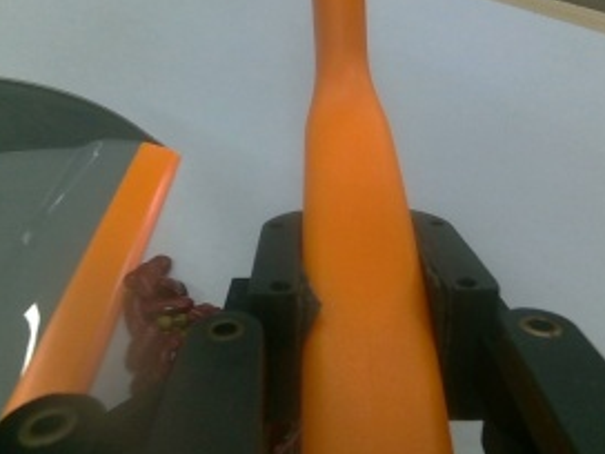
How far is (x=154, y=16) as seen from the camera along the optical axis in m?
0.31

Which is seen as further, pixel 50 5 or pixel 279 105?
pixel 50 5

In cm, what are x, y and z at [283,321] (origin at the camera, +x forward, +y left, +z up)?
(7.9, 0.3, -1.5)

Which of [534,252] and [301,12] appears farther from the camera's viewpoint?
[301,12]

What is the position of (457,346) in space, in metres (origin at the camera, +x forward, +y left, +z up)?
(0.078, -0.025, -0.019)

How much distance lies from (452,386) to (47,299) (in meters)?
0.14

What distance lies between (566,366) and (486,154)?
17.8 centimetres

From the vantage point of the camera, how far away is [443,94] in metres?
0.26

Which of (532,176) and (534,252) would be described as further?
(532,176)

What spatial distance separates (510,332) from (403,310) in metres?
0.02

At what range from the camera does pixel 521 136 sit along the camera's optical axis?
234 mm

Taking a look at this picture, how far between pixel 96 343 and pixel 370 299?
0.298 feet

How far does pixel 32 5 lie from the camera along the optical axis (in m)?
0.32

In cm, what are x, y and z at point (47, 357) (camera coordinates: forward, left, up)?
(13.1, 6.9, -3.5)

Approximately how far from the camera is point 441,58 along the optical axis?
285 mm

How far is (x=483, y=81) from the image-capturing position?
269 millimetres

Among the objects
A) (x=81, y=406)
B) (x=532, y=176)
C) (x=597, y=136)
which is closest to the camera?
(x=81, y=406)

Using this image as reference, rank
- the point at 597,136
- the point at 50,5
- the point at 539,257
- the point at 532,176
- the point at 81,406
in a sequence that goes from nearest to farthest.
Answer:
the point at 81,406, the point at 539,257, the point at 532,176, the point at 597,136, the point at 50,5

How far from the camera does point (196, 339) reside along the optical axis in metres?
0.07

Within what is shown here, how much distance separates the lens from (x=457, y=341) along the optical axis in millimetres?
78

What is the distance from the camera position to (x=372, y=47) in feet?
0.95

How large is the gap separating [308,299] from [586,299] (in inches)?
5.12

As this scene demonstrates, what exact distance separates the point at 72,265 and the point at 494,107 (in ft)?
0.70
